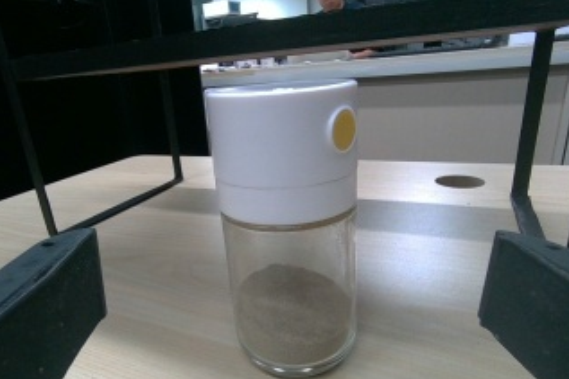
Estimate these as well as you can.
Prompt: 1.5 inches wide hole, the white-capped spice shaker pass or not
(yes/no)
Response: no

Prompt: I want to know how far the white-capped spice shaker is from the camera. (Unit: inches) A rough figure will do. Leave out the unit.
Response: 8

